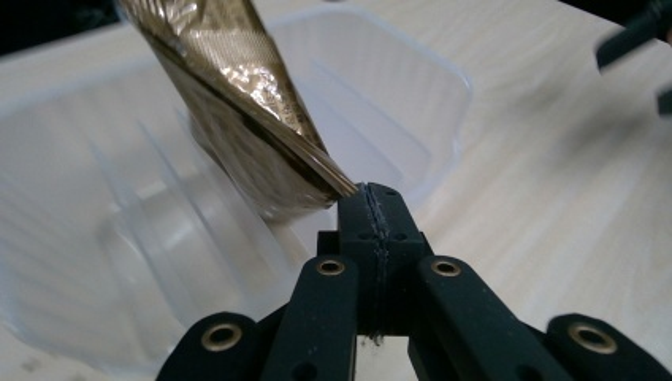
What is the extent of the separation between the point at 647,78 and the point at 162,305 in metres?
0.529

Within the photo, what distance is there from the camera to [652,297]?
0.228 m

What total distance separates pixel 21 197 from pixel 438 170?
0.293 meters

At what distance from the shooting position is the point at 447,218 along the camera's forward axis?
25.9 centimetres

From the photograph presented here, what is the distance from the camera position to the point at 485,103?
1.133 feet

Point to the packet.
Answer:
(238, 96)

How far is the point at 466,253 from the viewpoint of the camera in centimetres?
24.2

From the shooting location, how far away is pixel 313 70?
36.4 centimetres

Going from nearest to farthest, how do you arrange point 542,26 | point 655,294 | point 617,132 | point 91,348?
point 91,348 → point 655,294 → point 617,132 → point 542,26

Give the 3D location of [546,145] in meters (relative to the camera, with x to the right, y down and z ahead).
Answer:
(0.191, -0.042, 0.312)

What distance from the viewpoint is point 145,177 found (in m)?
0.265

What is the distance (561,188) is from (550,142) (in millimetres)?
55

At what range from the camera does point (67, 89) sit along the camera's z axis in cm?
24.1

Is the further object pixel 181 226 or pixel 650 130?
pixel 650 130

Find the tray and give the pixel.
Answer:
(420,78)

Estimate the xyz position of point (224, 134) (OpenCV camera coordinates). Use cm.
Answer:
(-4.5, -2.3, 13.8)

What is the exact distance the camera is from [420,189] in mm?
272

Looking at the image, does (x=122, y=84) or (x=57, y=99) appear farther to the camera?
(x=122, y=84)

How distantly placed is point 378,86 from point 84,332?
309 millimetres
